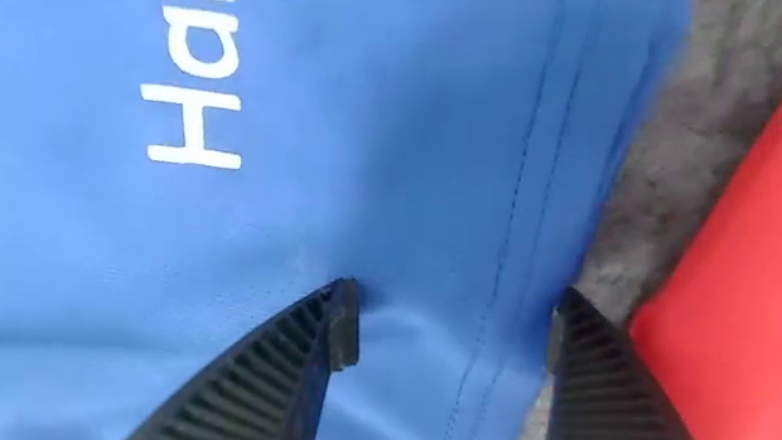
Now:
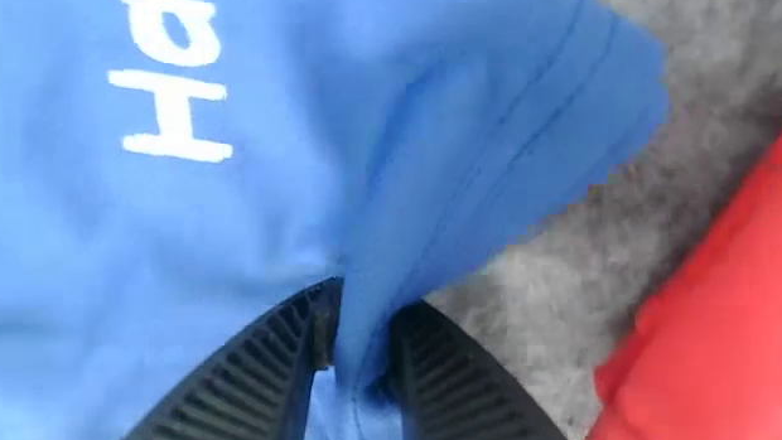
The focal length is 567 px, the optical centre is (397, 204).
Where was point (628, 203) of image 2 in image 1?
[620, 213]
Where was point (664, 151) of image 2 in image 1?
[650, 163]
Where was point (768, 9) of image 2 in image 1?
[737, 29]
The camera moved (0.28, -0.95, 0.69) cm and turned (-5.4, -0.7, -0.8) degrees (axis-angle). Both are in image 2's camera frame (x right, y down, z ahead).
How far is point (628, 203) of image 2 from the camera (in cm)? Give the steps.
Match in image 1: (620, 213)
Lens distortion: small
Without the rotation = (620, 213) rotated by (5.4, 0.7, 0.8) degrees = (629, 163)
Parallax in y = 163 - 203 = -40 px
Pixels from centre = 163 - 204 = -41 px
Depth = (focal length * move down - pixels from centre * move ahead) / parallax = (567 * (-0.95) - (-41) * 0.69) / (-40) = (-538.65 - (-28.29)) / (-40) = -510.36 / (-40) = 12.8 cm
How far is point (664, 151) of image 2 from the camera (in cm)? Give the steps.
Match in image 1: (650, 163)
Lens distortion: small
Without the rotation = (650, 163) rotated by (5.4, 0.7, 0.8) degrees = (662, 112)
Parallax in y = 112 - 151 = -39 px
Pixels from centre = 112 - 204 = -92 px
Depth = (focal length * move down - pixels from centre * move ahead) / parallax = (567 * (-0.95) - (-92) * 0.69) / (-39) = (-538.65 - (-63.48)) / (-39) = -475.17 / (-39) = 12.2 cm
